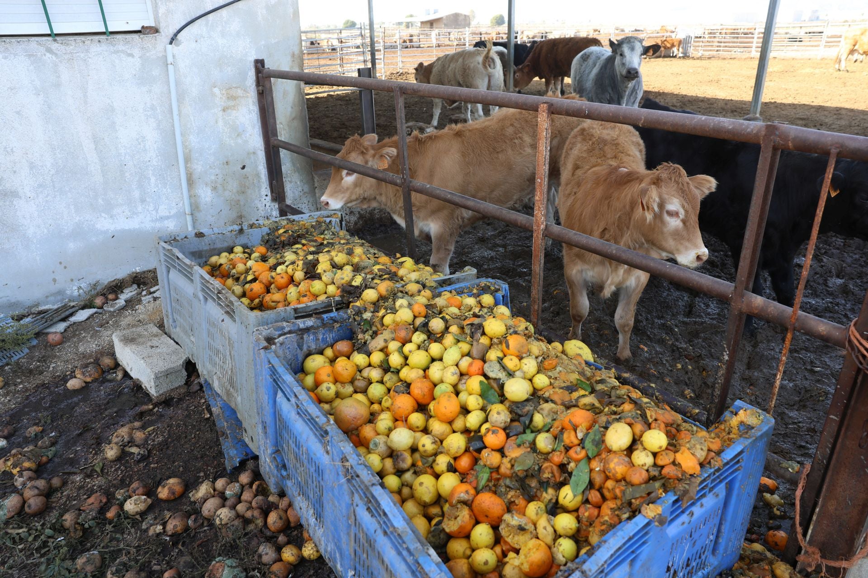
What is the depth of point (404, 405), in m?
2.214
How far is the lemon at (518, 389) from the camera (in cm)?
210.4
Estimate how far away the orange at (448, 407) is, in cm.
212.1
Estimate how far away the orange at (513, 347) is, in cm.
225.0
